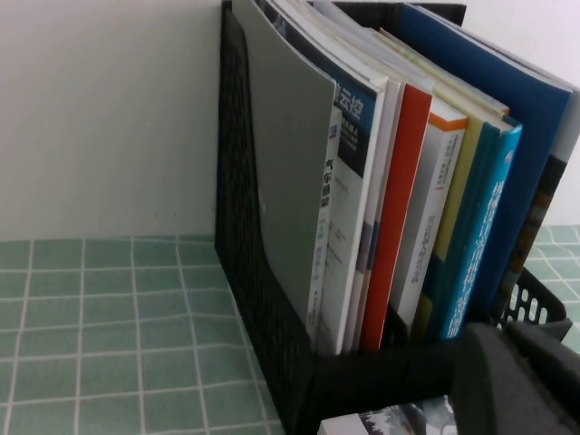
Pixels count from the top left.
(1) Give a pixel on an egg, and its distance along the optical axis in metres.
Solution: No egg visible
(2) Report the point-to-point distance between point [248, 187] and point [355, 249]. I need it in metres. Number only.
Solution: 0.155
